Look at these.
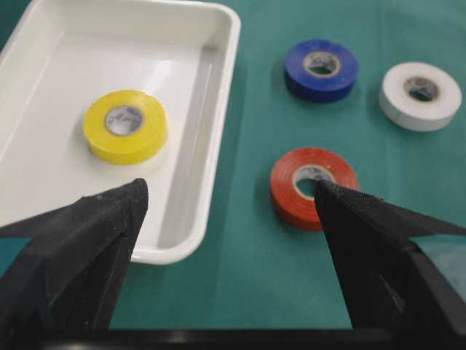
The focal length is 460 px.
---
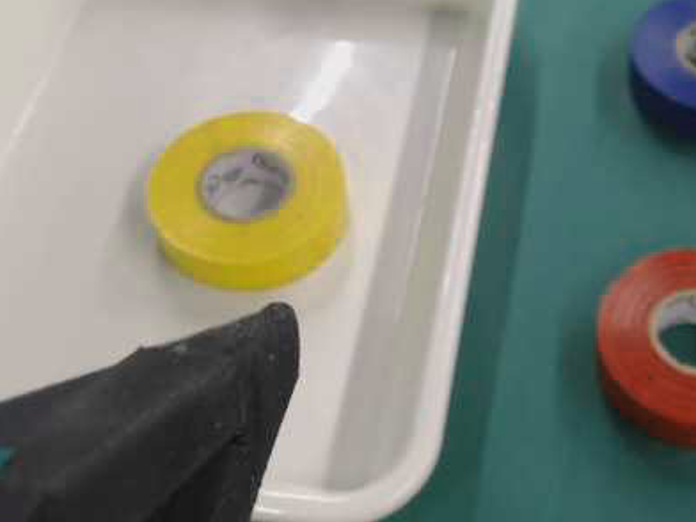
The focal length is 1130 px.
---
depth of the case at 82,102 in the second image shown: 485 mm
